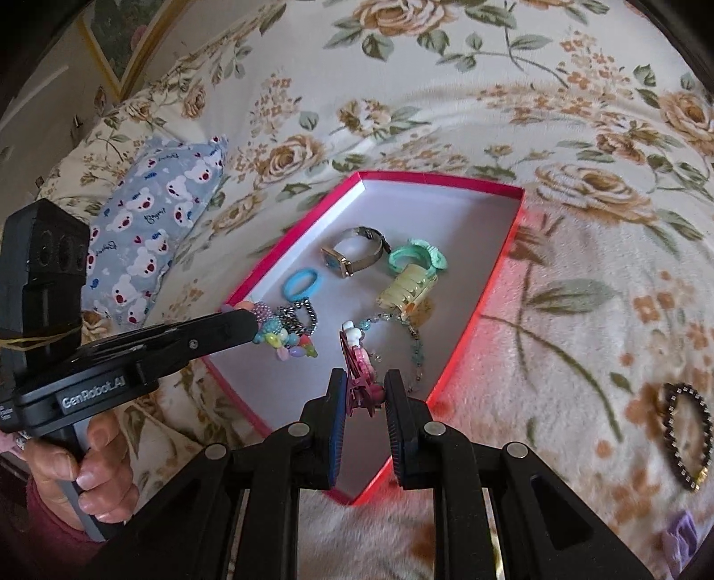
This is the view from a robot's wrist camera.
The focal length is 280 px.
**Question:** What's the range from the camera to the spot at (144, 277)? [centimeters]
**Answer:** 46.7

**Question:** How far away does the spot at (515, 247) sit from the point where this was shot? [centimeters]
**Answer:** 21.0

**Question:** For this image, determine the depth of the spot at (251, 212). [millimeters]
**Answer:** 476

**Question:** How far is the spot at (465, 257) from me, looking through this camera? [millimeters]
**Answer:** 220

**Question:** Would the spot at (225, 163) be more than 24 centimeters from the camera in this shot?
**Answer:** Yes

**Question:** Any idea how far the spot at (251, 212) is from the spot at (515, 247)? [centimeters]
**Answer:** 45.5

